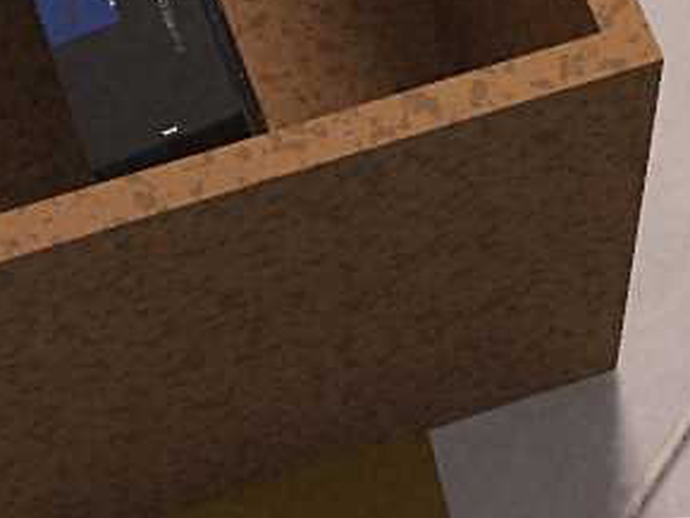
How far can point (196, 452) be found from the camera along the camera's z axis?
695mm

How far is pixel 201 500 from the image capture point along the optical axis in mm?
724

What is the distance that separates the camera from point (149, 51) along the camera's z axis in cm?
68.2

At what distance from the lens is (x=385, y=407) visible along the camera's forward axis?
2.331 feet

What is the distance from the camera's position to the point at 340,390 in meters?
0.691
